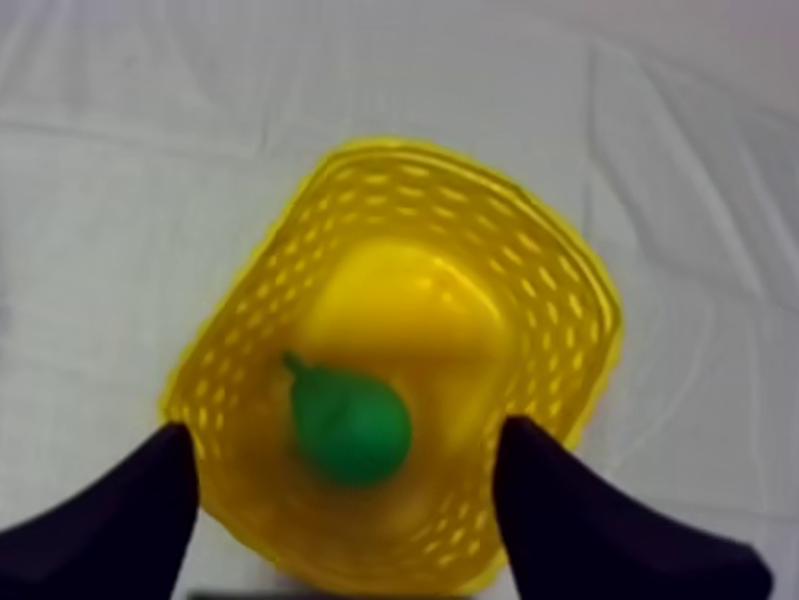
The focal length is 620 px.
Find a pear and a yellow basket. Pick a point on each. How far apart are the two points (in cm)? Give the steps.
Pear: at (353, 425), depth ~ 33.0 cm
Yellow basket: at (453, 166), depth ~ 30.1 cm
Gap in the image plane ~ 14.2 cm
Depth gap = 33.0 - 30.1 = 2.9 cm
Distance = sqrt(gap in the image plane**2 + depth gap**2) = sqrt(14.2**2 + 2.9**2) = 14.5 cm
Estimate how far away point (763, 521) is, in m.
0.378
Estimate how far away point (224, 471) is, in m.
0.291
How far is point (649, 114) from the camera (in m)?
0.435
